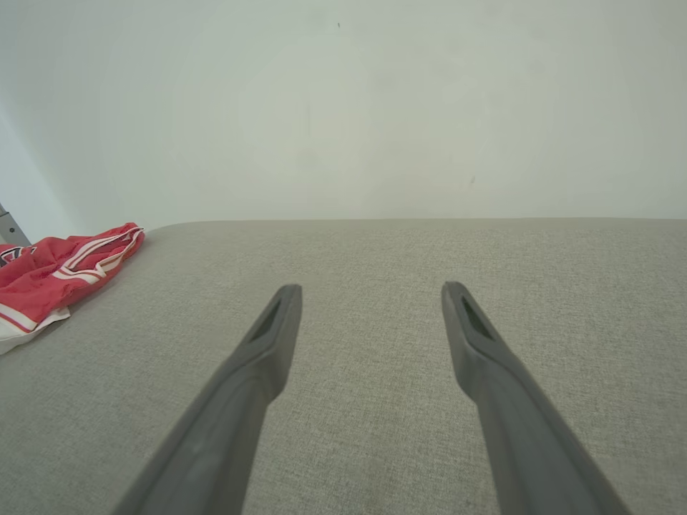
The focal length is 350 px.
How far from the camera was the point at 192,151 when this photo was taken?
0.772 m

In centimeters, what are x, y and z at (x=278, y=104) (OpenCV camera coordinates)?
(-10.9, -26.3, 63.9)

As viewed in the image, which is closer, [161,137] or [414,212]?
[414,212]

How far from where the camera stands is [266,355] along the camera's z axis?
0.280ft

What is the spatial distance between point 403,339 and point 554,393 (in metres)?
0.101

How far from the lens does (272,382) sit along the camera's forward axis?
0.285ft

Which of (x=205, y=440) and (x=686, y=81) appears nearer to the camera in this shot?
(x=205, y=440)

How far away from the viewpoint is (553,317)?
8.96 inches

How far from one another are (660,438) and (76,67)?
1089 millimetres

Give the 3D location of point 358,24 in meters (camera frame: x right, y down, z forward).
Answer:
(0.023, -0.338, 0.527)

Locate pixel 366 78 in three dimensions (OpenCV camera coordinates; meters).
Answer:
(0.038, -0.275, 0.554)

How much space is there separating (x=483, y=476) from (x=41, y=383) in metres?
0.359

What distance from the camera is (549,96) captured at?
1.498 ft

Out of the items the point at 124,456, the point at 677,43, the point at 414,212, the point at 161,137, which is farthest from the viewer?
the point at 161,137

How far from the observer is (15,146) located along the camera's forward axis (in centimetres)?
102.7

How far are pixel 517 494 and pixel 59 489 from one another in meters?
0.278

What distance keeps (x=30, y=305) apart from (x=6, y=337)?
0.036 m

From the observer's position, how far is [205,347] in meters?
0.289

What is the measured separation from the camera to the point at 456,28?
1.554 feet

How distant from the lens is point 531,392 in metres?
0.067

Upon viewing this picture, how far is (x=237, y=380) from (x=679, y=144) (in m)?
0.595

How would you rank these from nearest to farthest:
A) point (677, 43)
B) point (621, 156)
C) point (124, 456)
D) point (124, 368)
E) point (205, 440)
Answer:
point (205, 440) < point (124, 456) < point (124, 368) < point (677, 43) < point (621, 156)

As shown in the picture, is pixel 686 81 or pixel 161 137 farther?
pixel 161 137
